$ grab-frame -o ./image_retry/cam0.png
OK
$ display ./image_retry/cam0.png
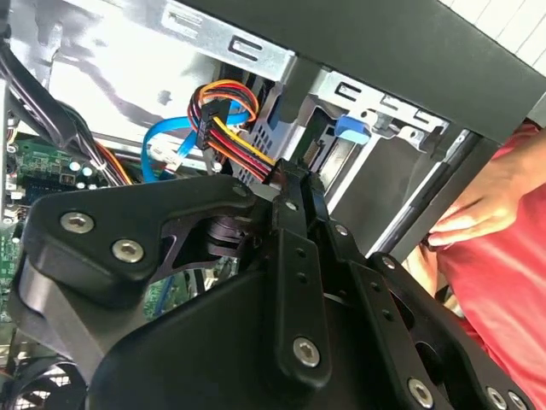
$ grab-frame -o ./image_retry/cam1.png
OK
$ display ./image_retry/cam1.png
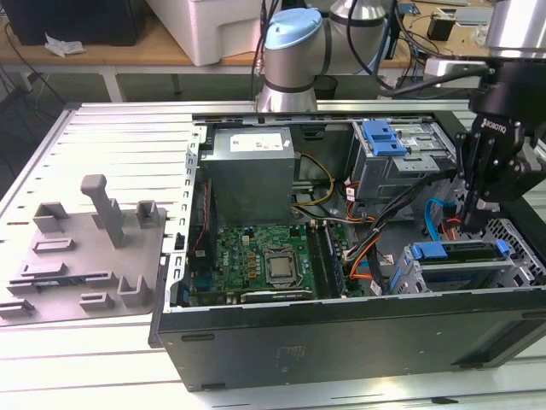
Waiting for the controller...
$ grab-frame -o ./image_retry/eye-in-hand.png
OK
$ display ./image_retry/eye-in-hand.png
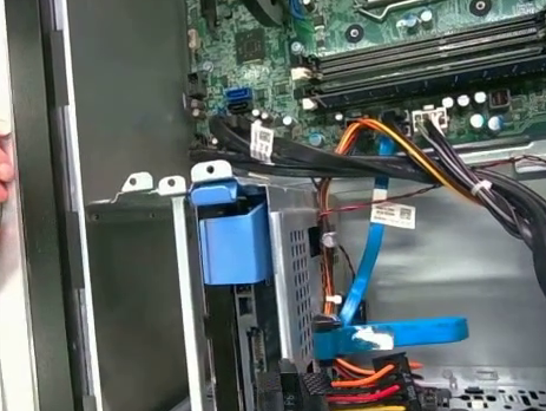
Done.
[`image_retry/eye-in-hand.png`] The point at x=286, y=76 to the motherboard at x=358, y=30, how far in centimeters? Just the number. 5.5
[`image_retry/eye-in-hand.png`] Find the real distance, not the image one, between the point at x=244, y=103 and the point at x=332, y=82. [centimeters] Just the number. 6.2
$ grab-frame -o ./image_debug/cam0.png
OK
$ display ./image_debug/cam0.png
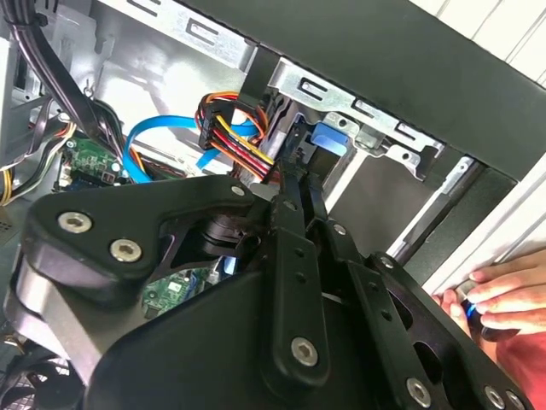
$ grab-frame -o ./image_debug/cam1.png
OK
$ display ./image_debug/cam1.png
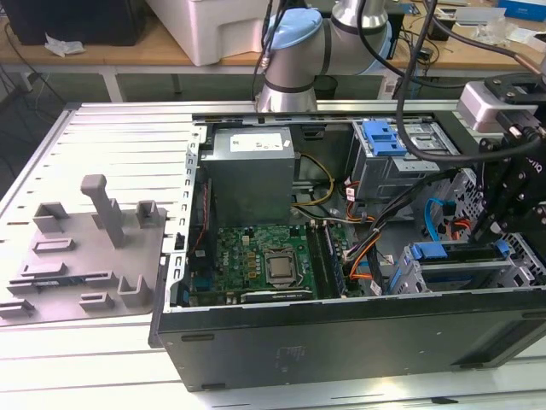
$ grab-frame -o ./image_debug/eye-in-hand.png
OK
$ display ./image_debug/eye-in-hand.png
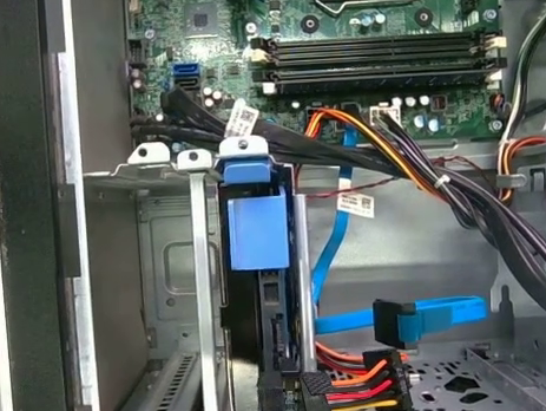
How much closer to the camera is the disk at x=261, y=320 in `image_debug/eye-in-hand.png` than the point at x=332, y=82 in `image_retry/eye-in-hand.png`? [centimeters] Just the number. 13.4
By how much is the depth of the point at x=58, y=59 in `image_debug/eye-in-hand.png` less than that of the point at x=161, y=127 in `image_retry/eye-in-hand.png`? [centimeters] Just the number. 13.7
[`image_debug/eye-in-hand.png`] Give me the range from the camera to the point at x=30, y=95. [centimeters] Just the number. 15.2
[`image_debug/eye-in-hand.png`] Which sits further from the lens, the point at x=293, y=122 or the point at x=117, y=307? point at x=293, y=122
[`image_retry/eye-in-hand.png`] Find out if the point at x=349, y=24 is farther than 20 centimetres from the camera yes
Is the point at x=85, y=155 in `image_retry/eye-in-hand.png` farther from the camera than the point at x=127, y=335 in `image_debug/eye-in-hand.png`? no
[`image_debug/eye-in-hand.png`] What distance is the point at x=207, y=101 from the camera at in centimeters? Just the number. 30.2
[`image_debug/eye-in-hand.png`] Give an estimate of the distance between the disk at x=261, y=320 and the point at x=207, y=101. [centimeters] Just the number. 17.1
